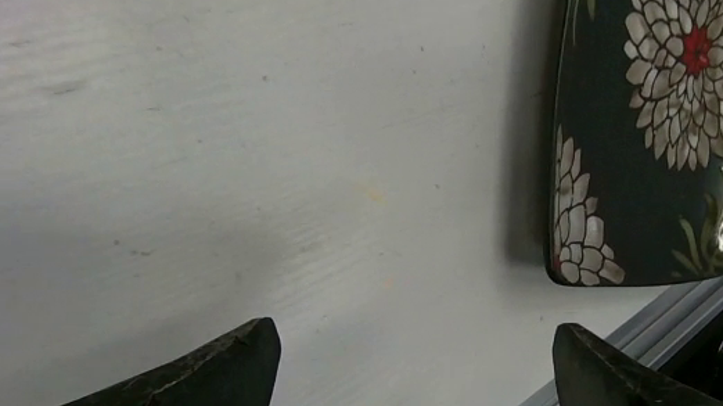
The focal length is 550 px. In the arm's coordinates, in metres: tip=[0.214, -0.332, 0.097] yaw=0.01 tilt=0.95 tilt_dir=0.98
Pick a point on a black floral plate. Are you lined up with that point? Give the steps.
Black floral plate: at (669, 14)
Where the gripper would land if lowered vertically: (293, 291)
Offset right in the picture ≈ 0.219 m
Offset up in the picture ≈ 0.139 m
Picture right, in the arm's axes = (cos(yaw), sin(yaw)) = (cos(0.01), sin(0.01)) = (1.000, 0.010)
Picture up, in the arm's axes = (-sin(yaw), cos(yaw)) = (-0.010, 1.000)
Move = offset right * picture right + offset up * picture up = 0.219 * (1.000, 0.010) + 0.139 * (-0.010, 1.000) = (0.218, 0.141) m
New position = tip + move = (0.214, -0.332) + (0.218, 0.141) = (0.432, -0.191) m
Distance to move = sqrt(0.218^2 + 0.141^2) = 0.260 m
Lined up (within 0.02 m)? 0.260 >= 0.02, so no
